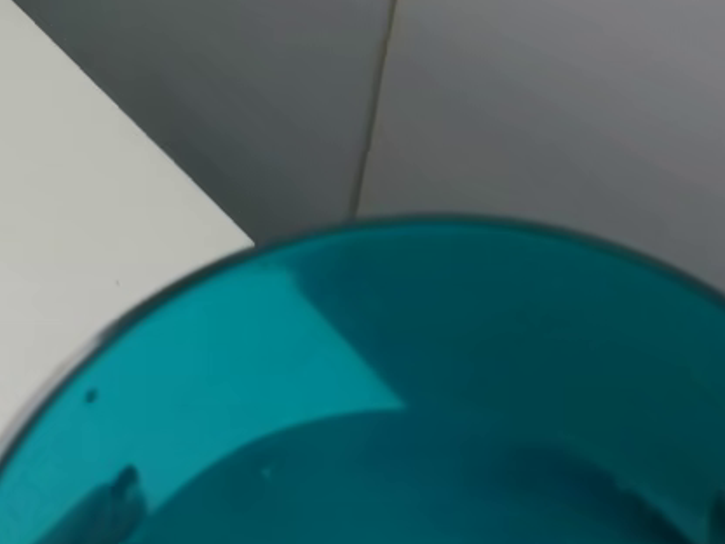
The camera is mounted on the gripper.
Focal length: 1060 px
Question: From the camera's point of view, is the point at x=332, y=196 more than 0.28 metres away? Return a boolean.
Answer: true

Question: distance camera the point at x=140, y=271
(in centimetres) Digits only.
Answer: 34

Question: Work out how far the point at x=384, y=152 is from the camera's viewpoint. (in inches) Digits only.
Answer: 18

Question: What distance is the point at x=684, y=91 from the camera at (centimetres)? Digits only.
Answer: 33

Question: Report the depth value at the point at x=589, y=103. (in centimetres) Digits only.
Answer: 36

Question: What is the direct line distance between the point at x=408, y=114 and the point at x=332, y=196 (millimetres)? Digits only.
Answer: 72

